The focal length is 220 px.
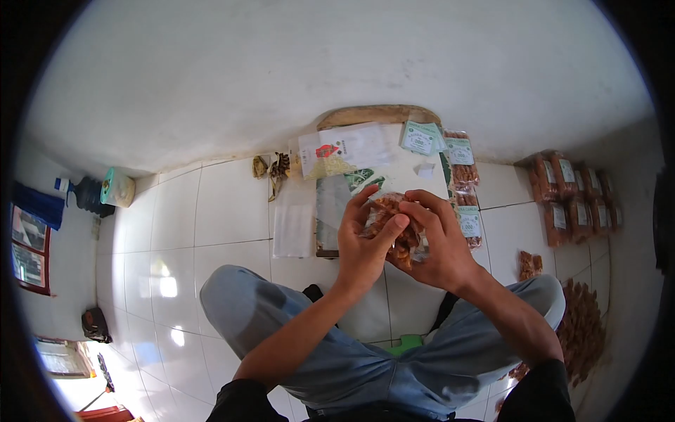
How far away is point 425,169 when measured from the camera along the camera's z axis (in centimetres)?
56.7

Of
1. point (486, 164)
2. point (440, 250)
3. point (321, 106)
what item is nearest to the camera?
point (440, 250)

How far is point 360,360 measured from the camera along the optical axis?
0.383 meters

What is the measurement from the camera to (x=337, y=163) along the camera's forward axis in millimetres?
592

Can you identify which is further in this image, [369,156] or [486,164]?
[486,164]

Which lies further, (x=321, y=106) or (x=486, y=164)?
(x=486, y=164)

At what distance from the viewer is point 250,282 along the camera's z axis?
1.102 feet

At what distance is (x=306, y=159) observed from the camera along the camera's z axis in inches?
23.53

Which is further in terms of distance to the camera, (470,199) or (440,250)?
(470,199)

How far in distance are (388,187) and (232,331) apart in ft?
1.650

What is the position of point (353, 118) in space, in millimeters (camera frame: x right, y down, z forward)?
(40, -305, 602)

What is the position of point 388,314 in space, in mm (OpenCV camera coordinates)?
(157, 314, 651)

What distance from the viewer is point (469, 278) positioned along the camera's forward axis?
24.3 cm

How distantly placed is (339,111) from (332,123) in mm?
47

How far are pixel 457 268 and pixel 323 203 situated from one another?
0.414 metres

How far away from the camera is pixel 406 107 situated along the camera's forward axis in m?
0.550

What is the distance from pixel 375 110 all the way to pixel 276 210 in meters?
0.492

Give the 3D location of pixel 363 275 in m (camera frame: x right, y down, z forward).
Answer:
(0.028, 0.070, 0.260)

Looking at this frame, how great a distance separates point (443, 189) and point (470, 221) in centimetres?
15.0

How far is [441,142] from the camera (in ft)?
1.896

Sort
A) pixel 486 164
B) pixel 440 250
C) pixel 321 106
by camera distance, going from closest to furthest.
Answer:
1. pixel 440 250
2. pixel 321 106
3. pixel 486 164

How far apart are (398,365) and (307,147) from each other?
2.062ft

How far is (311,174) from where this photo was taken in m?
0.598
